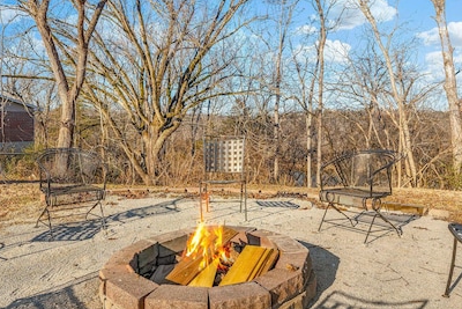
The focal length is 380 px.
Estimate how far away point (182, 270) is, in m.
2.53
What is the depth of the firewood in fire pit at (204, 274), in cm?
245.9
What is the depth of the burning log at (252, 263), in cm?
251.2
